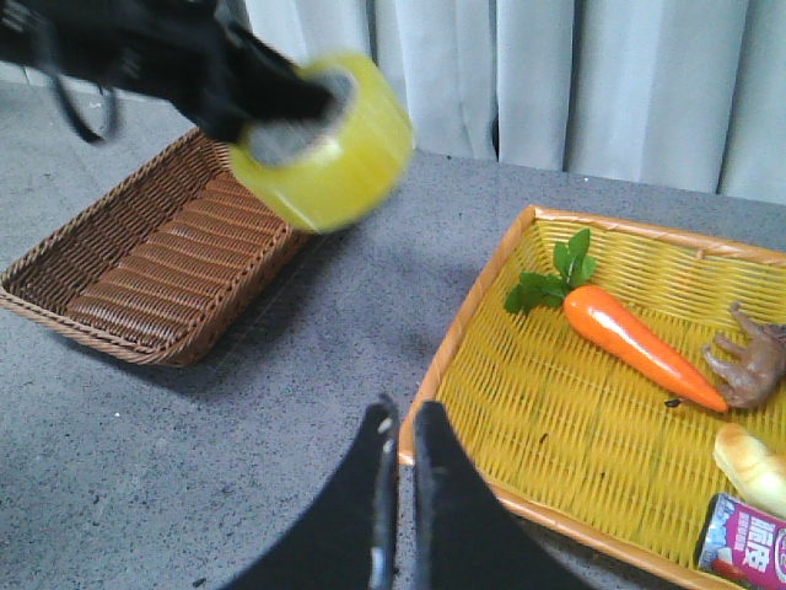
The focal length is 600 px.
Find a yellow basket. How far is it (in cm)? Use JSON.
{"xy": [571, 436], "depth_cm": 45.3}
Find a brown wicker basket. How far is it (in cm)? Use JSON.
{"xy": [145, 277], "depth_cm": 64.2}
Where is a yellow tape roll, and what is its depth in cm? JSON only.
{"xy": [348, 165], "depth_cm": 34.0}
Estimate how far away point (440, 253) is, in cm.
63.3
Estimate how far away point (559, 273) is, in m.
0.56
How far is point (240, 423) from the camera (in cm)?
50.8
